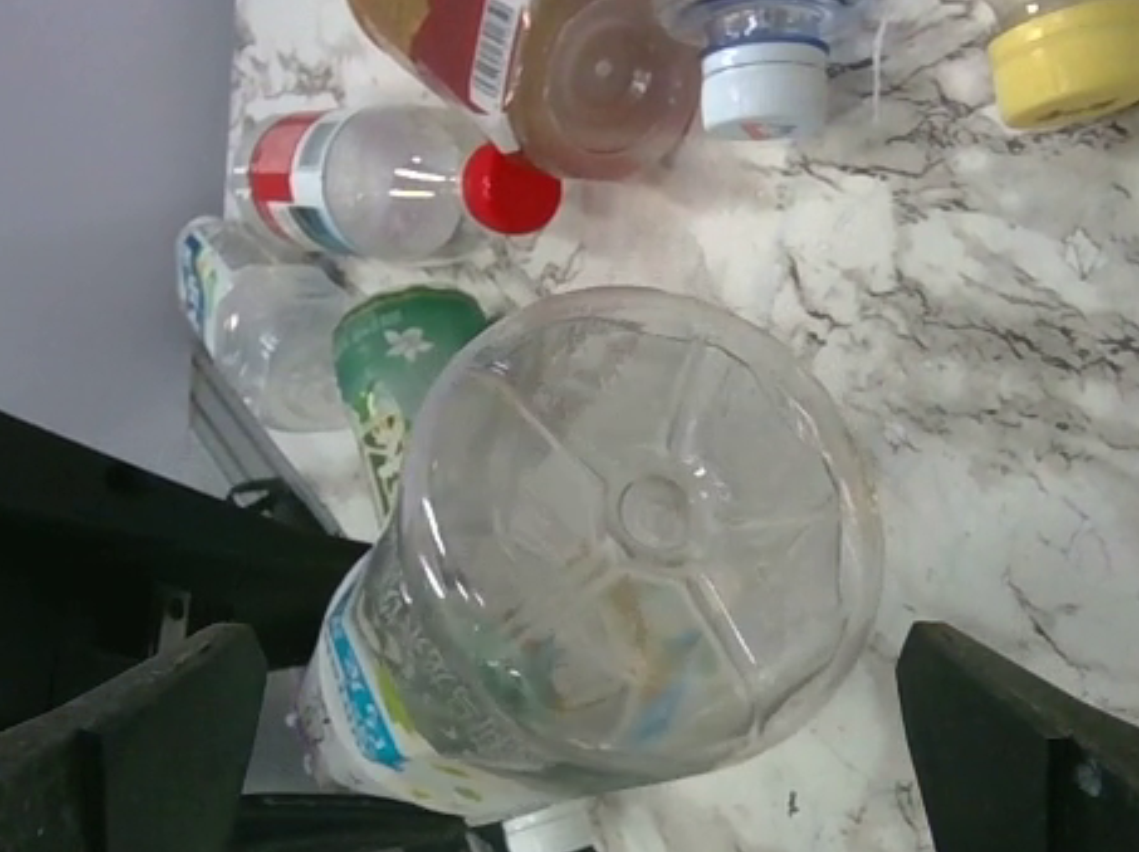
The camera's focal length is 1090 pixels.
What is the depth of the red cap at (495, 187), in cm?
37.1
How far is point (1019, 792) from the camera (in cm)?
10.5
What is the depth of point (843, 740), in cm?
31.9
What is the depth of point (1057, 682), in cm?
26.0
